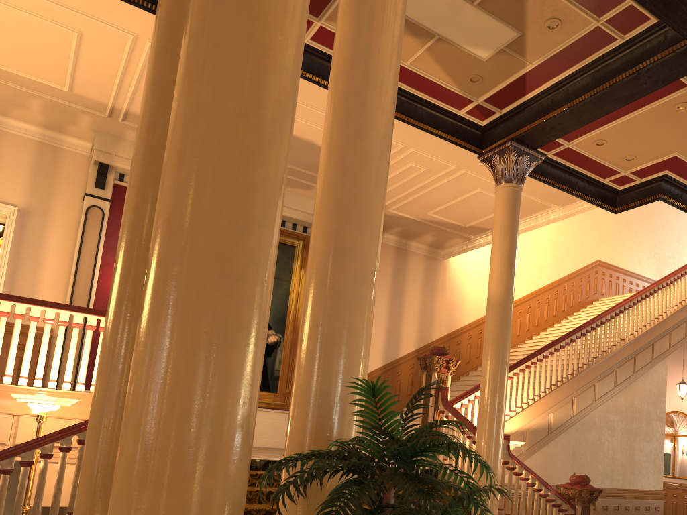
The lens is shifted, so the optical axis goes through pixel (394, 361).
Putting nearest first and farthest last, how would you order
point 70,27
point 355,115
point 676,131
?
point 355,115
point 70,27
point 676,131

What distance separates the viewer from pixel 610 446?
1073cm

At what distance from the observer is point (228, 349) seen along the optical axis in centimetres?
153

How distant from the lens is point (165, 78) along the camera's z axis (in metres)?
2.34

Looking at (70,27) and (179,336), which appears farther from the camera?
(70,27)

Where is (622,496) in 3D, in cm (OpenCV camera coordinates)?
(437, 251, 1082)

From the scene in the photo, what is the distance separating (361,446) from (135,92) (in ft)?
26.0

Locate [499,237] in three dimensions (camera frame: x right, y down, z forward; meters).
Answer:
(1.44, -1.65, 7.74)

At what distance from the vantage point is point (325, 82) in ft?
22.4

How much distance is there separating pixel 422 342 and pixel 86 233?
7029 millimetres

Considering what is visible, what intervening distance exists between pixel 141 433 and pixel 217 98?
909mm

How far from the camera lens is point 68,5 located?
6.44 metres

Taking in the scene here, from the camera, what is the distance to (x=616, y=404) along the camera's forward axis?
1089 centimetres

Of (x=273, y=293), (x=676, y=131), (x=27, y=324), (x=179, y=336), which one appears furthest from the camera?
(x=273, y=293)

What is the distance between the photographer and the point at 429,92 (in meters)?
7.29

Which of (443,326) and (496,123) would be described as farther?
(443,326)

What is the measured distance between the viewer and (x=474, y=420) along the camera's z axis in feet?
29.4

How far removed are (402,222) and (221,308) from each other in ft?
35.7

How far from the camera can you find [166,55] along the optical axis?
2352 mm

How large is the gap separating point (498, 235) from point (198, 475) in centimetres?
686

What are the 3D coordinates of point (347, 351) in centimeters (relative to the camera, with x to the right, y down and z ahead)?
(-19, -4, 266)

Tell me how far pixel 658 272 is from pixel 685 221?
2487mm

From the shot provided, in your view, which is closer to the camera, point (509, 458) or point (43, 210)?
point (509, 458)
